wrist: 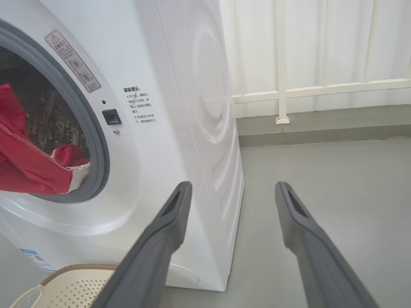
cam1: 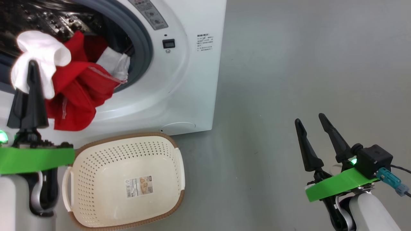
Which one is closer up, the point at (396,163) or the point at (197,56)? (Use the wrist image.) The point at (197,56)
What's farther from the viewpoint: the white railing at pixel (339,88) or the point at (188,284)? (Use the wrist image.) The white railing at pixel (339,88)
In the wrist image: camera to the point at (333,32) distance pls 35.9 inches
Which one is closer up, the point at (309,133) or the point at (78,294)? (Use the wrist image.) The point at (78,294)
